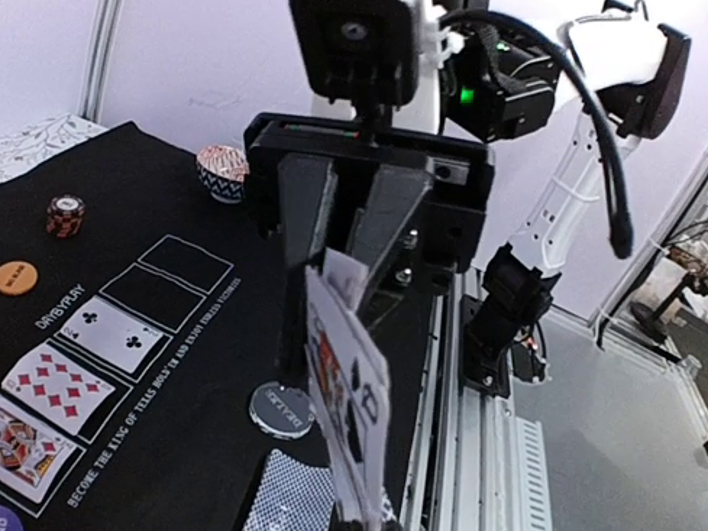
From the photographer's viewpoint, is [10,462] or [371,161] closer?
[371,161]

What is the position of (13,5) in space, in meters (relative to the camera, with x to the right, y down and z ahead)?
(-0.484, -0.377, 0.523)

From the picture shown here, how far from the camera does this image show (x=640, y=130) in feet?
1.389

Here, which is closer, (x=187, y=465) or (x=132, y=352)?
(x=187, y=465)

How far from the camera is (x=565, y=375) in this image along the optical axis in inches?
26.03

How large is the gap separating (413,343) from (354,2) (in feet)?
1.661

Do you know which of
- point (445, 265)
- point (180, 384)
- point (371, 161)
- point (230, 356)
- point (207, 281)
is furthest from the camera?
point (207, 281)

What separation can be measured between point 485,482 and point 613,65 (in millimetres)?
398

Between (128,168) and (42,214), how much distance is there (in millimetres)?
185

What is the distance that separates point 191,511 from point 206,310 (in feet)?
0.762

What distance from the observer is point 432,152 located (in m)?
0.183

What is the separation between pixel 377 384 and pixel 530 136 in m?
0.723

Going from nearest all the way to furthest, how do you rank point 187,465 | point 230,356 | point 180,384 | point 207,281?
point 187,465 < point 180,384 < point 230,356 < point 207,281

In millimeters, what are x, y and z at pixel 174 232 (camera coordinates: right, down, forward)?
(-227, -43, 597)

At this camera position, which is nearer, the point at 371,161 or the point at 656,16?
the point at 371,161

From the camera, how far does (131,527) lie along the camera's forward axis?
288 millimetres

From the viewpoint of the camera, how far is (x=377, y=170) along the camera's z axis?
169 mm

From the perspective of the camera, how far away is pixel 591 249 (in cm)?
77.6

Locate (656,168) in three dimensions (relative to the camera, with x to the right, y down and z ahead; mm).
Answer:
(482, -161, 679)

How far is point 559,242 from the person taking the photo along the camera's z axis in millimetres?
522

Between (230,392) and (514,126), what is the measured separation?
32.5 centimetres

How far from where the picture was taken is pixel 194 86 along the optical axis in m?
0.785

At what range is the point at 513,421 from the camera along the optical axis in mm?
538
